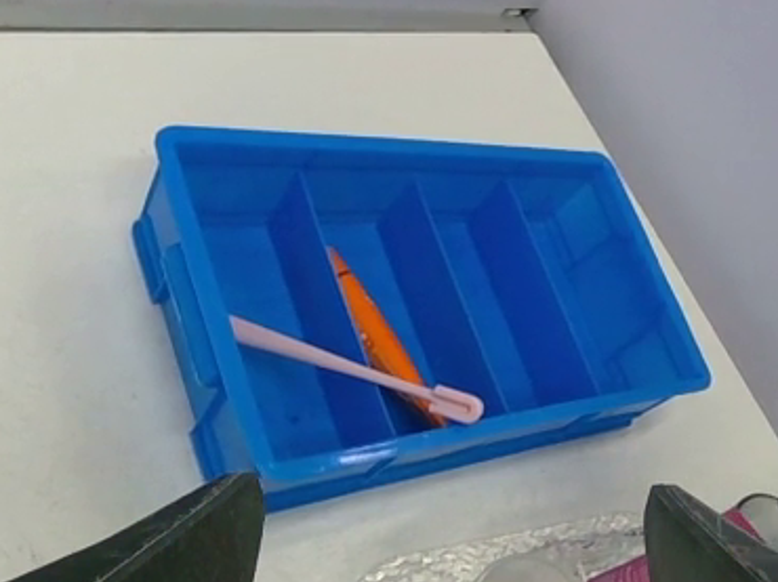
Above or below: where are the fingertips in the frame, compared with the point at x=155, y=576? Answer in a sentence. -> The fingertips appear above the point at x=155, y=576 in the frame.
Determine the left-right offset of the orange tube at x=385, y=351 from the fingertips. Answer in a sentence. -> The off-center distance of the orange tube at x=385, y=351 from the gripper centerline is 5.5 cm to the left.
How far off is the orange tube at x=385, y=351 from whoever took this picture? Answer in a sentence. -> The photo places the orange tube at x=385, y=351 at a depth of 50.6 cm.
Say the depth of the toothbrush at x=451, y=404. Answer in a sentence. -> The photo places the toothbrush at x=451, y=404 at a depth of 44.5 cm.
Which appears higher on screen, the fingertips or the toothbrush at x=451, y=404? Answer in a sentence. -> The toothbrush at x=451, y=404 is higher in the photo.
